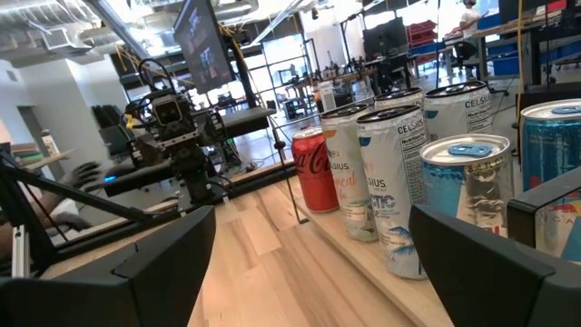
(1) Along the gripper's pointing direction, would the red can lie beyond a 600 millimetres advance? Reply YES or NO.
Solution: NO.
